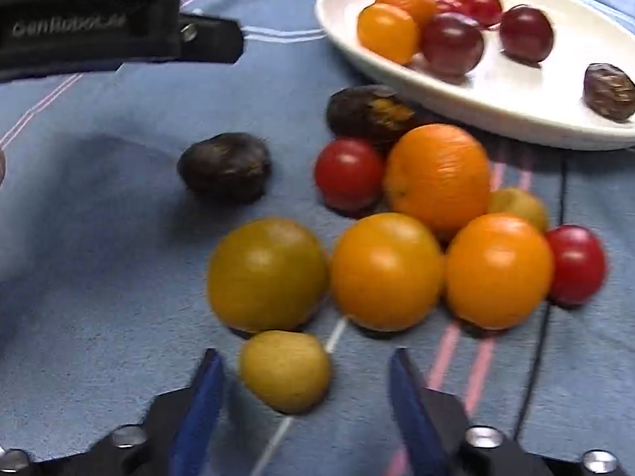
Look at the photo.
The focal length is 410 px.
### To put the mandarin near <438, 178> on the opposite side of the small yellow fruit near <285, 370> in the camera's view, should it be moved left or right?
left

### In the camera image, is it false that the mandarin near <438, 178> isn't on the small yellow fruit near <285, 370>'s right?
yes

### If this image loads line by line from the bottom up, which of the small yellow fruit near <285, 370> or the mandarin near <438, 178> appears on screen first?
the small yellow fruit

